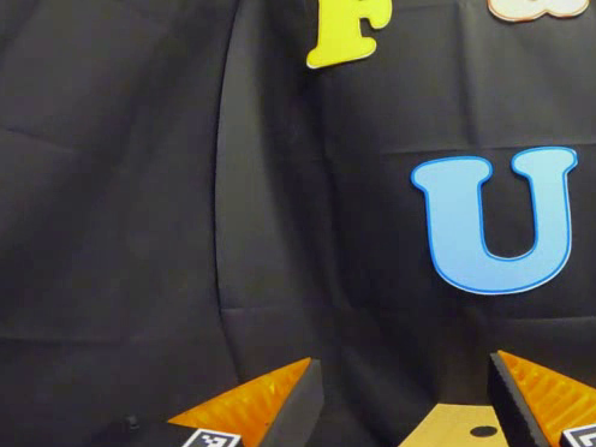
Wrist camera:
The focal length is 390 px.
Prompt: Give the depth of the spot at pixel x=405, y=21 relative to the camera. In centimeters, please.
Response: Estimated at 76.7 cm.

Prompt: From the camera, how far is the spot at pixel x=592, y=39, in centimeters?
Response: Maybe 52.8 cm.

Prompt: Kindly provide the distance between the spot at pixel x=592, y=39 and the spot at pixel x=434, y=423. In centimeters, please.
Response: Best guess: 99.6 cm.

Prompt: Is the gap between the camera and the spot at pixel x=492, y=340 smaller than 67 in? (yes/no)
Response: yes

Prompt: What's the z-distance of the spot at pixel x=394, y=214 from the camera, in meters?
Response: Estimated at 0.814 m.

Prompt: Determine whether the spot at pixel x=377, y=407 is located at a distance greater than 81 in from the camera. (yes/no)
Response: no

